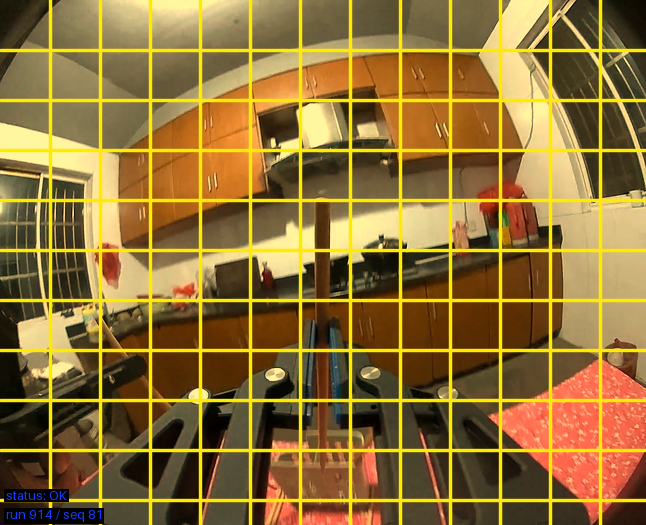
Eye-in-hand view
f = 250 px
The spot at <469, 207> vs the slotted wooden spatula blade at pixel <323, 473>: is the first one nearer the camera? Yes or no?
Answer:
no
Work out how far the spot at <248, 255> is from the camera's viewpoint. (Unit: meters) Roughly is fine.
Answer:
around 2.1 m
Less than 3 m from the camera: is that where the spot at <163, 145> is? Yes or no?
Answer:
yes
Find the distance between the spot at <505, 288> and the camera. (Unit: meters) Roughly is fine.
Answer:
around 1.3 m
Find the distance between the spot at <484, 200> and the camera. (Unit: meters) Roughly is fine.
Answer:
around 1.7 m
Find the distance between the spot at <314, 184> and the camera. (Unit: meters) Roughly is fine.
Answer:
around 2.0 m
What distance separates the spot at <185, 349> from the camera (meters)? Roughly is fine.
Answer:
around 1.6 m
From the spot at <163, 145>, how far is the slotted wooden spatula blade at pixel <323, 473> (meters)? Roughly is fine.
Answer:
around 2.4 m
